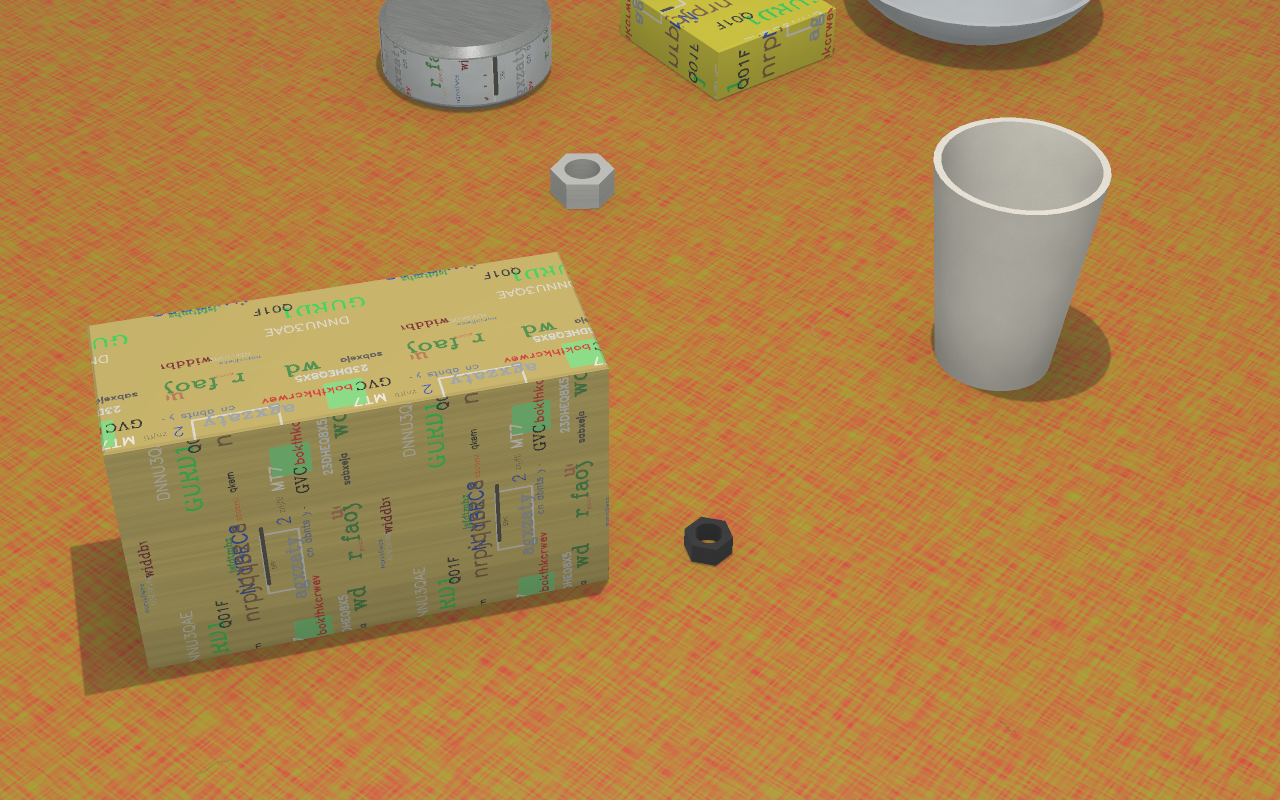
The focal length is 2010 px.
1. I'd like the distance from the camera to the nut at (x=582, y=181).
36.0 inches.
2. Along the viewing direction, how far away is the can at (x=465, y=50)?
Roughly 38.0 inches.
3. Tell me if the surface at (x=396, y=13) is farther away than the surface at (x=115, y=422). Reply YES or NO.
YES.
